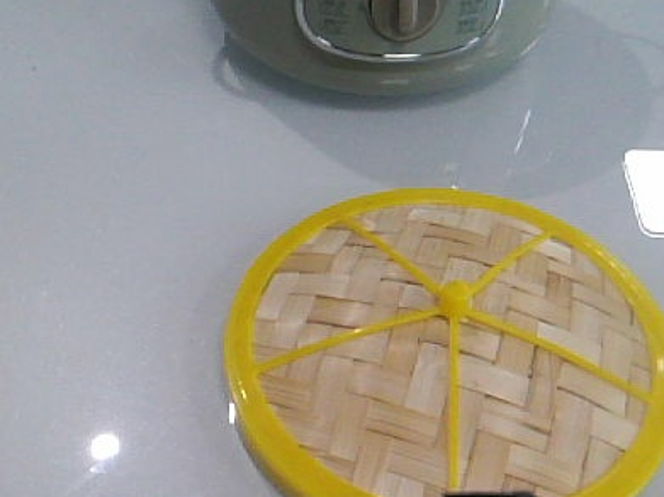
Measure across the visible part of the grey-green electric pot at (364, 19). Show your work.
Real size ≈ 20.8 cm
Opposite edges: (223, 19), (547, 19)
Apparent size = 547 - 223 = 324 px
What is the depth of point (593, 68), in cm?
58.3
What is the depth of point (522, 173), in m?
0.52
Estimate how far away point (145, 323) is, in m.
0.44
